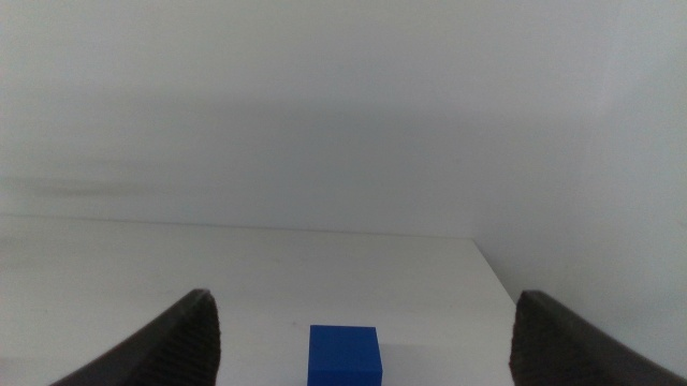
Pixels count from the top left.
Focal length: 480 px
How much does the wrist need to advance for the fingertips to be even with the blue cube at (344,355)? 7.0in.
